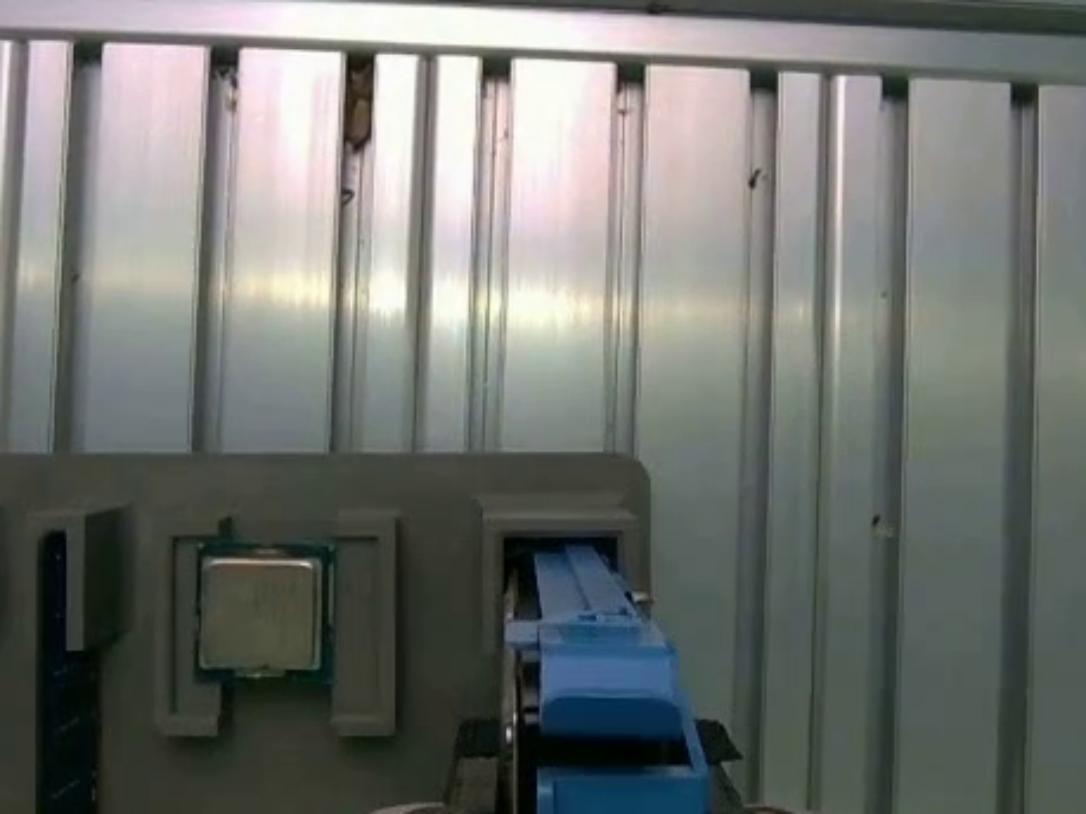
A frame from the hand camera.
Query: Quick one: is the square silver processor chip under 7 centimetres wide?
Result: Yes
